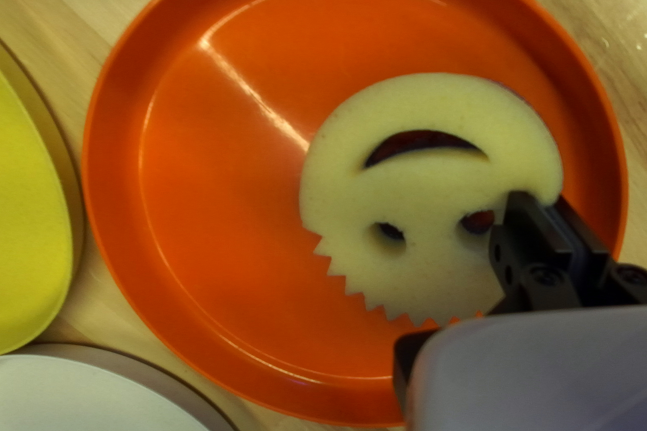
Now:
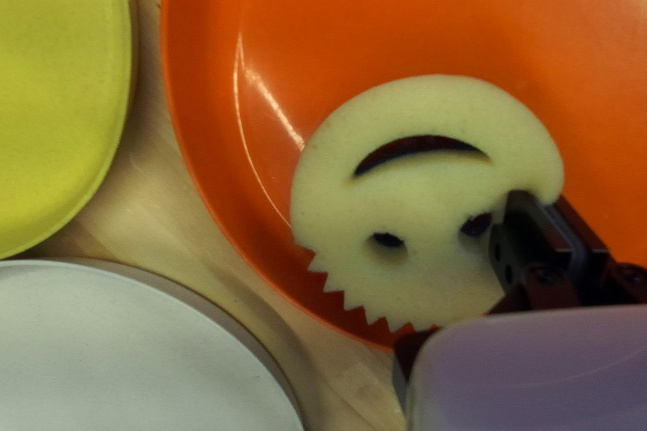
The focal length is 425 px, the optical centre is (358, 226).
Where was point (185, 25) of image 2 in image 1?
[106, 193]
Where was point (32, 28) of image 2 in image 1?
[4, 189]
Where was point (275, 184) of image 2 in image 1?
[199, 289]
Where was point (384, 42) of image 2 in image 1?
[261, 188]
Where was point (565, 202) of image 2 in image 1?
on the gripper
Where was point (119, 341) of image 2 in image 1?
[104, 401]
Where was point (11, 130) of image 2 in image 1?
[1, 256]
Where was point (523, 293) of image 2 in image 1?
on the gripper
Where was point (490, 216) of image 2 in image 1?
moved
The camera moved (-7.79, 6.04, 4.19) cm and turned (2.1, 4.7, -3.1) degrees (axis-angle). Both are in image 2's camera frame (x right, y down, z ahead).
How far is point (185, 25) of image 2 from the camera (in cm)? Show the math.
In image 1: (106, 193)
Lens distortion: small
Corrected for the turn = (106, 193) rotated by (-2.1, -4.7, 3.1) degrees = (59, 192)
Parallax in y = 192 - 25 = 167 px
Pixels from centre = 192 - 226 = -34 px
Depth = (focal length * move down - pixels from centre * move ahead) / parallax = (425 * 6.04 - (-34) * 4.19) / 167 = (2567 - (-142.46)) / 167 = 2709.46 / 167 = 16.2 cm
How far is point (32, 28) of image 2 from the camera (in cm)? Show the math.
In image 1: (4, 189)
Lens distortion: small
Corrected for the turn = (4, 189) rotated by (-2.1, -4.7, 3.1) degrees = (-56, 181)
Parallax in y = 181 - 28 = 153 px
Pixels from centre = 181 - 226 = -45 px
Depth = (focal length * move down - pixels from centre * move ahead) / parallax = (425 * 6.04 - (-45) * 4.19) / 153 = (2567 - (-188.55)) / 153 = 2755.55 / 153 = 18.0 cm
